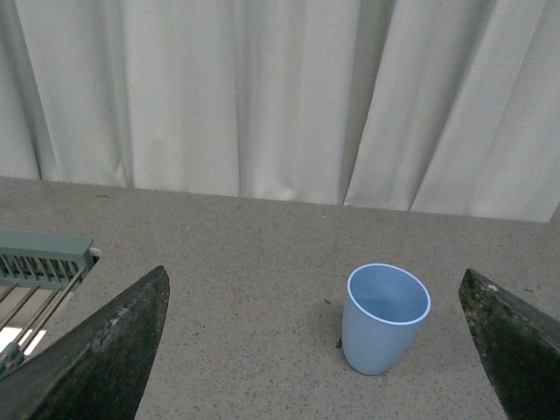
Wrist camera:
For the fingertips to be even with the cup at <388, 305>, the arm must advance 8 in.
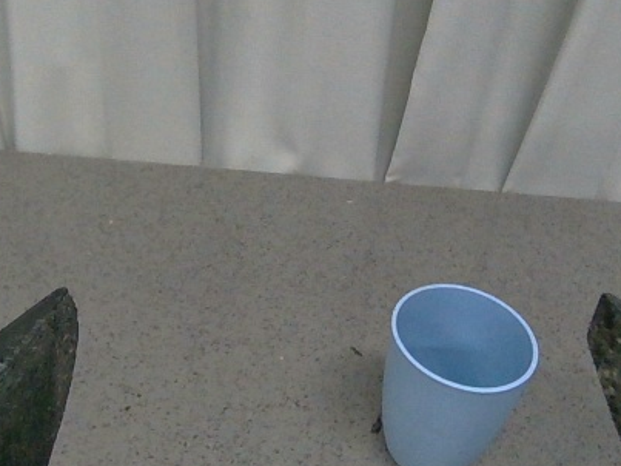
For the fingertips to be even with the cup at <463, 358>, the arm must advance 8 in.
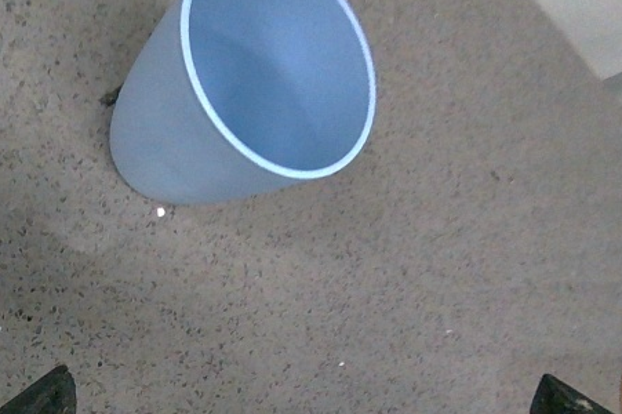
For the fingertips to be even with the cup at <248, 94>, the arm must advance 7 in.
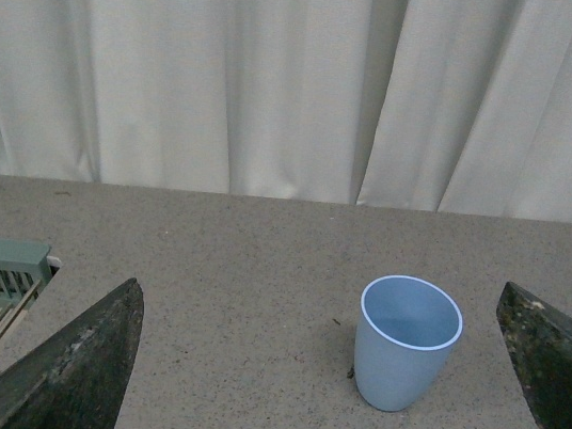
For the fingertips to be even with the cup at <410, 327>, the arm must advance 8 in.
